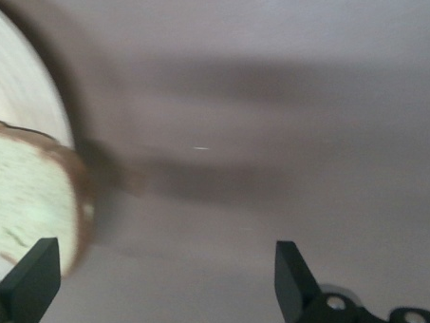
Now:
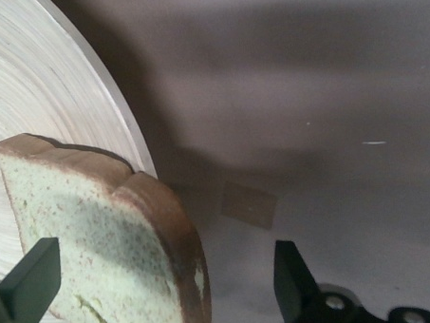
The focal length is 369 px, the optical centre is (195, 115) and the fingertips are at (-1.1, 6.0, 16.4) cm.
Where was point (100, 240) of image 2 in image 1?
[30, 186]
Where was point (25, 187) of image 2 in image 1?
out of view
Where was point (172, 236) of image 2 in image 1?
[78, 182]
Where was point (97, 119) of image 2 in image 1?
[41, 112]
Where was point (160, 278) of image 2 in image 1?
[66, 207]
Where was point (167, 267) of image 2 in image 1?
[72, 200]
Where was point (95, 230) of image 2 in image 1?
[28, 179]
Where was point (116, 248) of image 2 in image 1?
[40, 190]
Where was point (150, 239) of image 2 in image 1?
[65, 183]
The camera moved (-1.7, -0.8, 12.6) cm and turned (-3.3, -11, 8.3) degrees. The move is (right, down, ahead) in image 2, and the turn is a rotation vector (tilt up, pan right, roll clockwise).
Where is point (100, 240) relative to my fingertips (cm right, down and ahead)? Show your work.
In image 1: (30, 186)
Lens distortion: small
With the camera's turn undone = (30, 186) rotated by (3.3, 11, -8.3) degrees = (120, 177)
Disparity in y = 177 − 240 = -63 px
Pixels from centre = 177 − 115 = 62 px
Depth = (focal length × move down − pixels from centre × move ahead) / disparity = (369 × (-0.8) − 62 × 12.6) / (-63) = (-295.2 − 781.2) / (-63) = -1076.4 / (-63) = 17.1 cm
Right of the camera = (x − centre x) × depth / focal length = (100 − 195) × 17.1 / 369 = -4.4 cm
Down from the camera = (y − centre y) × depth / focal length = (240 − 115) × 17.1 / 369 = 5.8 cm
Offset = (right, down, depth) − fingertips = (-4.4, 5.8, 17.1) − (-1.1, 6.0, 16.4) = (-3.3, -0.2, 0.7) cm
Would the fingertips close on that exact spot? maybe
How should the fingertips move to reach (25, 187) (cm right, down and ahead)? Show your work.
In image 1: out of view, so can't triangulate
Estimated depth ≈ 20.5 cm
Right of the camera = (x − centre x) × depth / focal length = (25 − 195) × 20.5 / 369 = -9.4 cm
Down from the camera = (y − centre y) × depth / focal length = (187 − 115) × 20.5 / 369 = 4.0 cm
Offset = (right, down, depth) − fingertips = (-9.4, 4.0, 20.5) − (-1.1, 6.0, 16.4) = (-8.3, -2.0, 4.1) cm
Would the fingertips close on that exact spot? no
